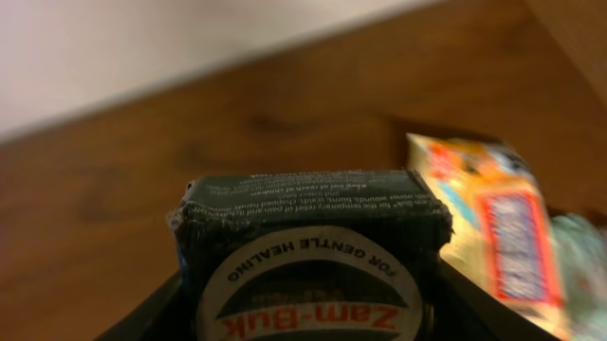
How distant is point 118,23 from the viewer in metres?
0.271

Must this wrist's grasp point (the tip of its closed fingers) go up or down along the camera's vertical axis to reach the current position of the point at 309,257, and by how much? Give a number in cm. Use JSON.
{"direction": "up", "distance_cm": 1.7}

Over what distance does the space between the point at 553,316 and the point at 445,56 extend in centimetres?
27.6

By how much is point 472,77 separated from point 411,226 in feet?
1.178

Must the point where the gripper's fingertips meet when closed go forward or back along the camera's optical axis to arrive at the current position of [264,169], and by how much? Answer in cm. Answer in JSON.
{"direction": "forward", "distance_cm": 19.5}

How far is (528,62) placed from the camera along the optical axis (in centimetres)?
37.2

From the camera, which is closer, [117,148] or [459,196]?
[459,196]

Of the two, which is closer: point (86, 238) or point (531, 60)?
point (86, 238)

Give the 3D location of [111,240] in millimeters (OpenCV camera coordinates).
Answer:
(-157, 59, 254)

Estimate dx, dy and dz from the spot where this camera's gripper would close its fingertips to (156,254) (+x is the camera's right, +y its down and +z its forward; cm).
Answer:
(-12.0, 3.6, 16.0)

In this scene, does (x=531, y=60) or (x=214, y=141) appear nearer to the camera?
(x=214, y=141)

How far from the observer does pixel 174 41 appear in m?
0.289

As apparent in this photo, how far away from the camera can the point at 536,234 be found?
0.237 metres

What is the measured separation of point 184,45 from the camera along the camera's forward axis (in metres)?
0.293

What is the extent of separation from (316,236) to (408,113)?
0.972 ft

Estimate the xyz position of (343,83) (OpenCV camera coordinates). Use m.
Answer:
(0.046, -0.091, 0.329)

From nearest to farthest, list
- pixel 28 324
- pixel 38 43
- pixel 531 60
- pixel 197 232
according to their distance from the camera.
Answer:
pixel 197 232, pixel 28 324, pixel 38 43, pixel 531 60

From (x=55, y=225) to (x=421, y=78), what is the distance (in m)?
0.381

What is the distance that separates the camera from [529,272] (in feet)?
0.753

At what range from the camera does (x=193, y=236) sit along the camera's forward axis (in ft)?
0.205

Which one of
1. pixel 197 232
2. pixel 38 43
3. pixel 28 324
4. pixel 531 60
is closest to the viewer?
pixel 197 232

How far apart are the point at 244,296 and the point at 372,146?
26.5 centimetres

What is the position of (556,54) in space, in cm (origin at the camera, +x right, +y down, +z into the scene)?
(32.0, -14.4, 38.2)

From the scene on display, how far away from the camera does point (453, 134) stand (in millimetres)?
327

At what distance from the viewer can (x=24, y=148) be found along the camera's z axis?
26.6 centimetres

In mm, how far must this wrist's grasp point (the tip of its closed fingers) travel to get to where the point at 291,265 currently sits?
34

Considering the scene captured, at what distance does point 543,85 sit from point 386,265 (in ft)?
1.383
